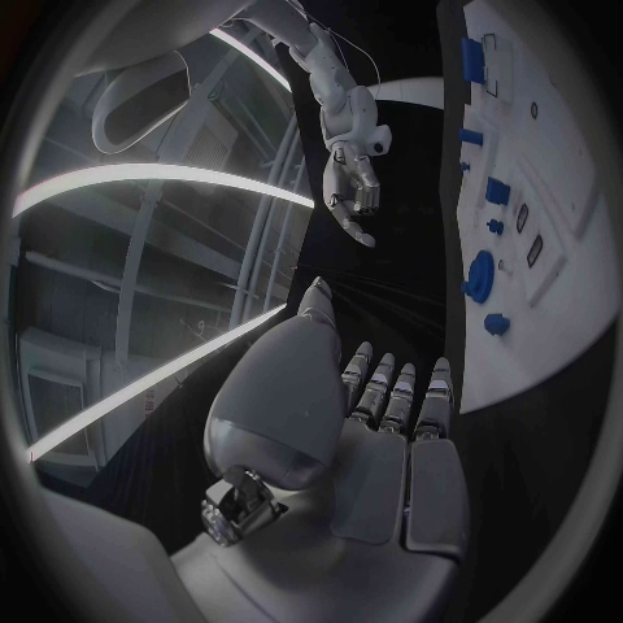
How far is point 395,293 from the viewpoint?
108.3cm

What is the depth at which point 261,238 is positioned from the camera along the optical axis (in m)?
2.37

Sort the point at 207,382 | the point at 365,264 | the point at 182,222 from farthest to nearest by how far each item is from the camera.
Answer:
the point at 182,222 > the point at 365,264 > the point at 207,382

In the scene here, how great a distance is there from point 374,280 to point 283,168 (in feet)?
7.20

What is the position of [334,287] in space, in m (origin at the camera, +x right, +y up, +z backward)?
(0.161, 0.165, -1.327)

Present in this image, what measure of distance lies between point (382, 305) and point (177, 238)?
7.031 ft

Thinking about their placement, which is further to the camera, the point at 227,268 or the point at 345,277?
the point at 227,268

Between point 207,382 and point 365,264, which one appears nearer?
point 207,382

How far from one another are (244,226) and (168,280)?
50.06 inches

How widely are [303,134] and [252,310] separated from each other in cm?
187.0

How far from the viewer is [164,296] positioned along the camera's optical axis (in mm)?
1677

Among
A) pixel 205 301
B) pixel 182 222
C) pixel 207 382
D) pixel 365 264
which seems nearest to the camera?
pixel 207 382

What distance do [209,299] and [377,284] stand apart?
213.5 centimetres

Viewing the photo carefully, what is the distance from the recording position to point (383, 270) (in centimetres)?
117.3

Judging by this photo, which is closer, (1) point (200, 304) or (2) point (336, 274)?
(2) point (336, 274)

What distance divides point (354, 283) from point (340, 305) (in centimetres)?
18.6

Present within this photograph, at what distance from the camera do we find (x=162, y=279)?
1.63 m

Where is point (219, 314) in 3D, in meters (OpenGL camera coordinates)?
(-1.346, -0.004, -2.329)

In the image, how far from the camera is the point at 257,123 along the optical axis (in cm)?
209.0

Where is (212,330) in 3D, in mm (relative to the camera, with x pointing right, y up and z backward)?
(-1435, -182, -2250)

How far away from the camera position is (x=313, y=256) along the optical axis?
1.55m

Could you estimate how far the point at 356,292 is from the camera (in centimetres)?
122.8

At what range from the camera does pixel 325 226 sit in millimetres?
1577
